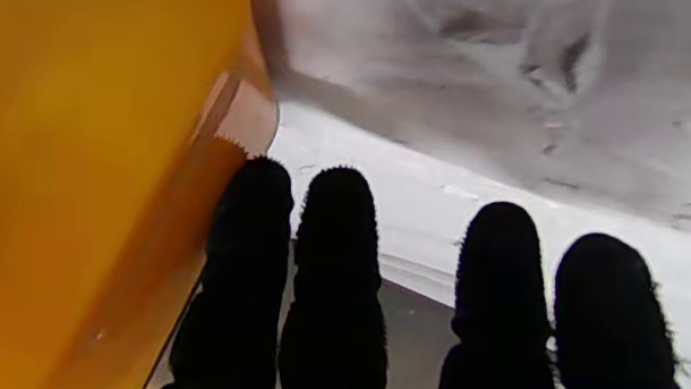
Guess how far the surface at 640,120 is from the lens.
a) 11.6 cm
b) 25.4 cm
a)
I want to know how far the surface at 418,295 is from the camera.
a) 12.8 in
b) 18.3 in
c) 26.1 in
b)
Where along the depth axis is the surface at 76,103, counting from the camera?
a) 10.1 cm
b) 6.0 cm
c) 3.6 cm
a)
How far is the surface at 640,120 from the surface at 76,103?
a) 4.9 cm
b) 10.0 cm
b)
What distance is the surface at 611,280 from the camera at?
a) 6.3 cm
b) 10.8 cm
b)
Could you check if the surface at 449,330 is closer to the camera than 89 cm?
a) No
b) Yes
b)
